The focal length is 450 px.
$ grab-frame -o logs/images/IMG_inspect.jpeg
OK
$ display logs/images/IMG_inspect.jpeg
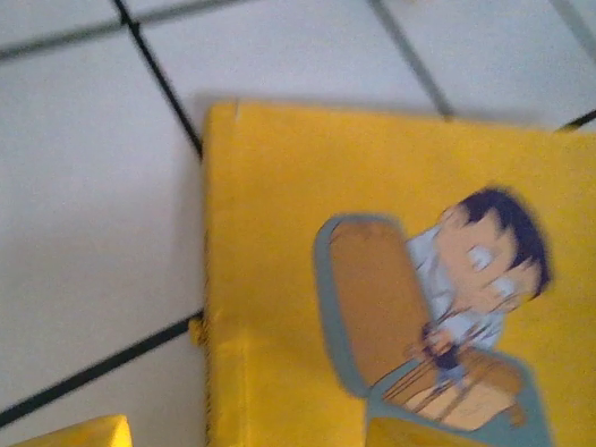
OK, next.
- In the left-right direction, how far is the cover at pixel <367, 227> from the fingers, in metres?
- 0.039 metres to the right.
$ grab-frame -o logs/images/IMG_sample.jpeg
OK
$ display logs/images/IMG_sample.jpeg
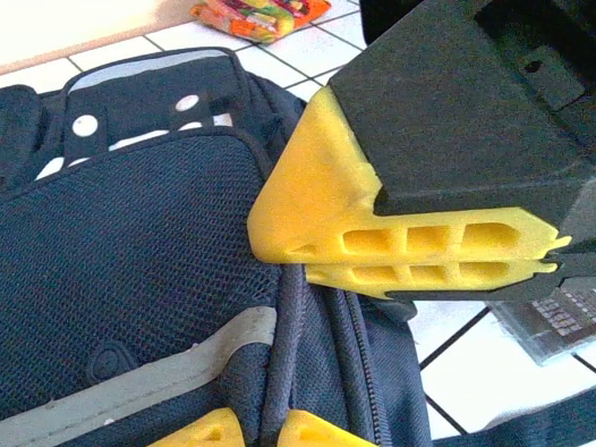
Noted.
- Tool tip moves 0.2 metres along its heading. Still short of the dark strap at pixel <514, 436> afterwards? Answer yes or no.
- No.
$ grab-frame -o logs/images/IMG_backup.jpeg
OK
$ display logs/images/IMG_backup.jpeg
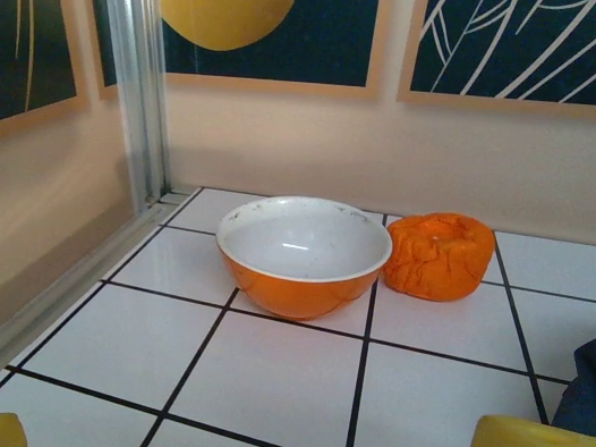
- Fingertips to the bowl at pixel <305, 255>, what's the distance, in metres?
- About 0.250 metres.
